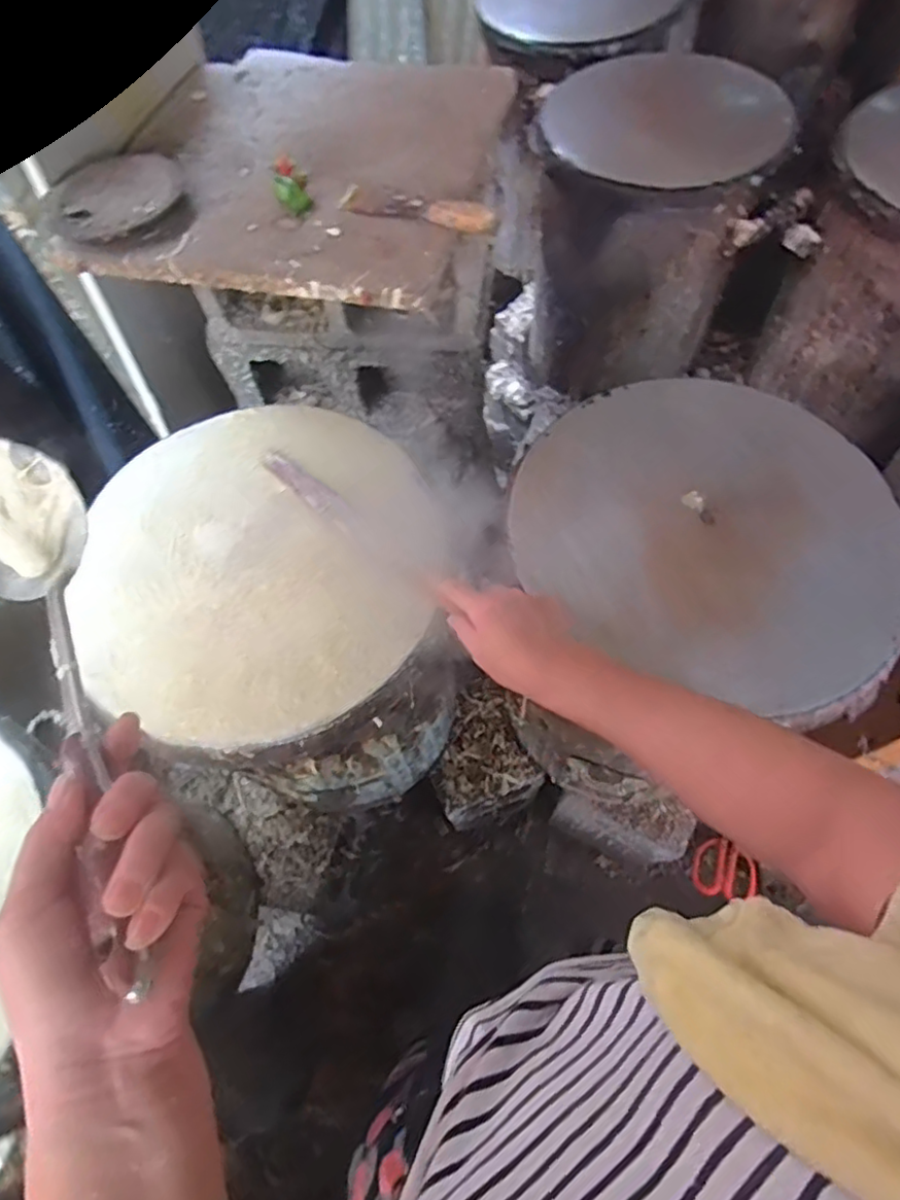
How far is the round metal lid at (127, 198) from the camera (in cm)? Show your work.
Edges: (52, 219), (183, 175)
Real size ≈ 14.9 cm
Size in the image = sqrt((183 - 52)^2 + (219 - 175)^2) = 138 px
Focal length ≈ 620 px
Distance = focal length * real size / size in the image = 620 * 14.9 / 138 = 66.9 cm
